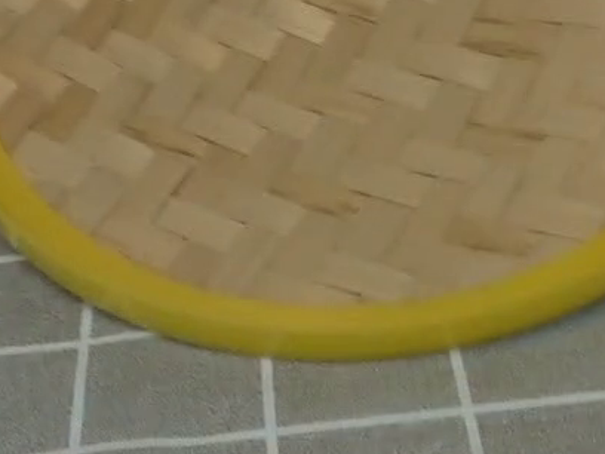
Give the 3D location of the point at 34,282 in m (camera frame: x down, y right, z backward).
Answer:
(0.015, -0.073, -0.364)

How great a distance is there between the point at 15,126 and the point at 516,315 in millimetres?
156

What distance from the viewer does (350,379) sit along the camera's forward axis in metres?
0.327

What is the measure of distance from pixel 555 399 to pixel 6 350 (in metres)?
0.139

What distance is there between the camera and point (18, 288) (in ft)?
1.189

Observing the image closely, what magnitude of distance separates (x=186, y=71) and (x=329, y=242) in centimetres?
8.2

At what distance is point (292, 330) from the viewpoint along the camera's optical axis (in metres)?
0.330

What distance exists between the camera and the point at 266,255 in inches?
14.02

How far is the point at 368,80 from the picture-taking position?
0.404m

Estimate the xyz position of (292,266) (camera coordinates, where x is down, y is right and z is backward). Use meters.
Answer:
(0.010, -0.003, -0.352)

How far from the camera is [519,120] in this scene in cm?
38.3

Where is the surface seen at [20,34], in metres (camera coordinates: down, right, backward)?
(-0.057, -0.085, -0.405)

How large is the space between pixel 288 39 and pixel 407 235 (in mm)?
91

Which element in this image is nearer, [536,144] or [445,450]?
[445,450]

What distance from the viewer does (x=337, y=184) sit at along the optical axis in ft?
1.228

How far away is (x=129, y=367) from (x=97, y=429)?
0.071ft

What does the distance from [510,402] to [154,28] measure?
0.560ft

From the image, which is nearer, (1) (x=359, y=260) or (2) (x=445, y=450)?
(2) (x=445, y=450)

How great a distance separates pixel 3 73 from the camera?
397mm

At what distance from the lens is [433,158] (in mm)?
378
